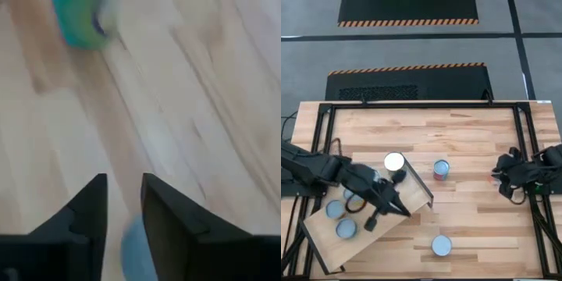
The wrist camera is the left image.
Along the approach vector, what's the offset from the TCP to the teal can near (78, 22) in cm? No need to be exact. 17 cm
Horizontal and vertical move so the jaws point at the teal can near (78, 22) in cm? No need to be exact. Left: 3 cm, up: 8 cm
